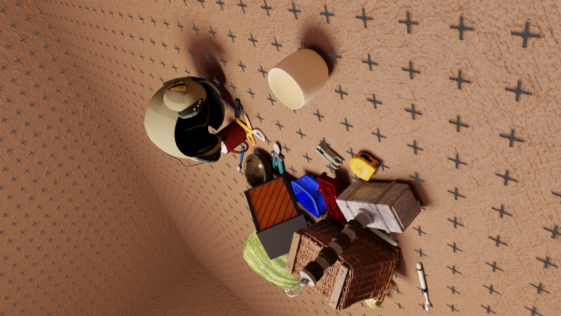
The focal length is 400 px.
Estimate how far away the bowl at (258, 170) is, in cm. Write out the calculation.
Edge pixels: (250, 154), (262, 183)
Physical size ≈ 10.3 cm
Size in pixels = √((262 - 250)² + (183 - 154)²) = 31 px
Depth = focal length × physical size / size in pixels = 400 × 10.3 / 31 = 132.9 cm
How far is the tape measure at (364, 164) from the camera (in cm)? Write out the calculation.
Edge pixels: (353, 156), (374, 173)
Physical size ≈ 6.1 cm
Size in pixels = √((374 - 353)² + (173 - 156)²) = 27 px
Depth = focal length × physical size / size in pixels = 400 × 6.1 / 27 = 90.4 cm
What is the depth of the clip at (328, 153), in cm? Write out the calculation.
Edge pixels: (318, 144), (340, 166)
Physical size ≈ 7.7 cm
Size in pixels = √((340 - 318)² + (166 - 144)²) = 31 px
Depth = focal length × physical size / size in pixels = 400 × 7.7 / 31 = 99.4 cm
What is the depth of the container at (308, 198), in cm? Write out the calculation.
Edge pixels: (302, 175), (318, 218)
Physical size ≈ 12.6 cm
Size in pixels = √((318 - 302)² + (218 - 175)²) = 46 px
Depth = focal length × physical size / size in pixels = 400 × 12.6 / 46 = 109.6 cm
